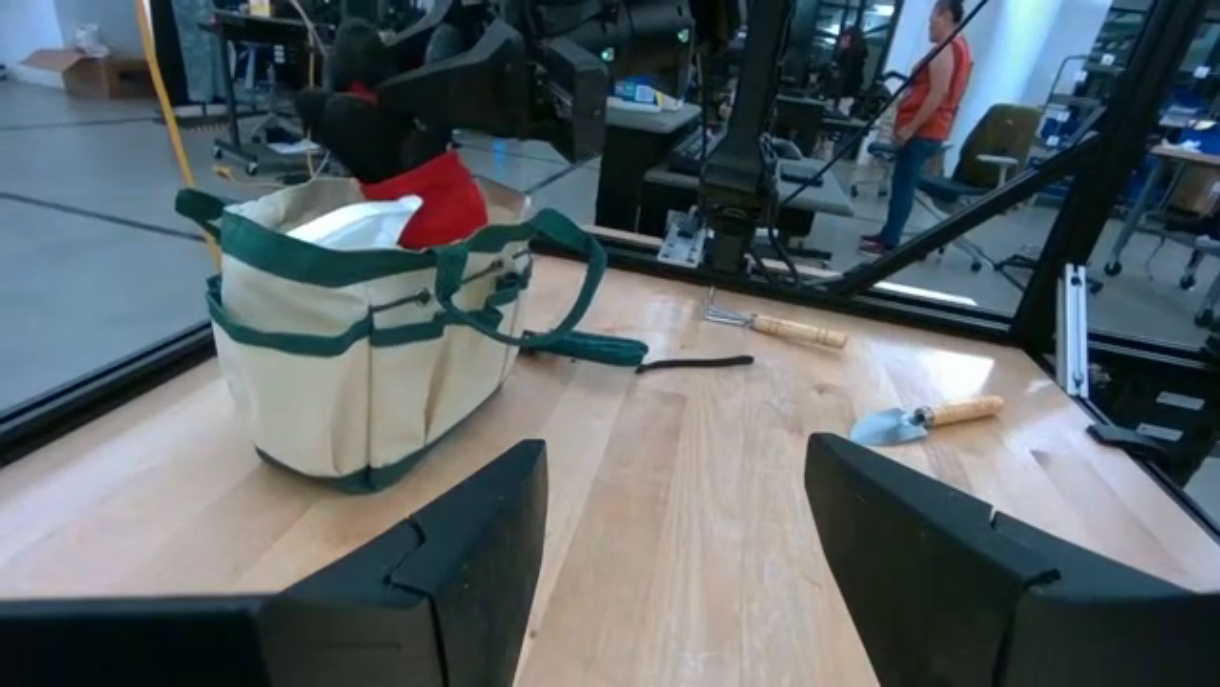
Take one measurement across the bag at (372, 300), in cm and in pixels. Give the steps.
Actual span ≈ 20.7 cm
Opposite edges: (221, 365), (564, 218)
Span in pixels = √((564 − 221)² + (365 − 218)²) = 373 px
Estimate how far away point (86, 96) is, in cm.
513.0
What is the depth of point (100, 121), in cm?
465.8
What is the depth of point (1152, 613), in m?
0.045
